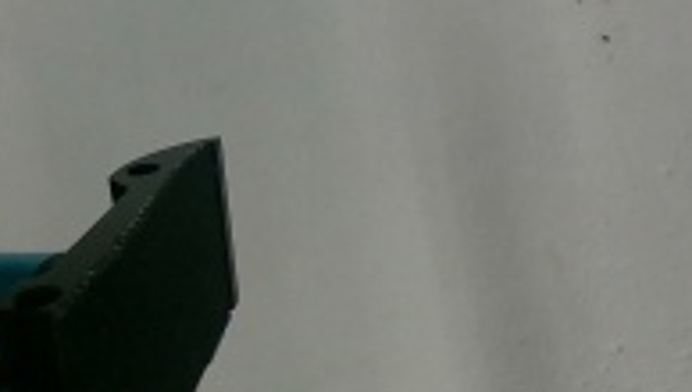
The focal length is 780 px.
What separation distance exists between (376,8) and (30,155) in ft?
0.36

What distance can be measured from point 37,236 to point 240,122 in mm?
68

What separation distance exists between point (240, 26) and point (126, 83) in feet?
0.12

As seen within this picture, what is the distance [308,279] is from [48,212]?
78 mm

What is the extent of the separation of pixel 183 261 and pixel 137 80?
0.15 m

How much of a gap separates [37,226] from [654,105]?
18.0 cm

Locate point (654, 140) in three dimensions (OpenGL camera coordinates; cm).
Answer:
(8.7, 1.5, -20.9)

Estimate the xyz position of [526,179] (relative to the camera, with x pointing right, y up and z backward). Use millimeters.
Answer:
(51, 5, -215)

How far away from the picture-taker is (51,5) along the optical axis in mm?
233

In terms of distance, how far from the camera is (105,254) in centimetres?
7.8

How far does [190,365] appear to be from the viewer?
94mm

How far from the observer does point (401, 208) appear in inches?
8.71

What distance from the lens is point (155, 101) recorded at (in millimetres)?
231

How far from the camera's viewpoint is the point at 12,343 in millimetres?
69

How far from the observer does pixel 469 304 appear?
0.22m

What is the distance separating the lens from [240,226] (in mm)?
229

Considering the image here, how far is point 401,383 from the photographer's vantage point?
0.23 metres

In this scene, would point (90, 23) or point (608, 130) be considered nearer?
point (608, 130)

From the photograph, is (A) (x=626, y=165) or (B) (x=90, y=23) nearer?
(A) (x=626, y=165)

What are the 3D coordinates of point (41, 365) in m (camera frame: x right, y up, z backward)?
(-0.025, -0.014, -0.069)
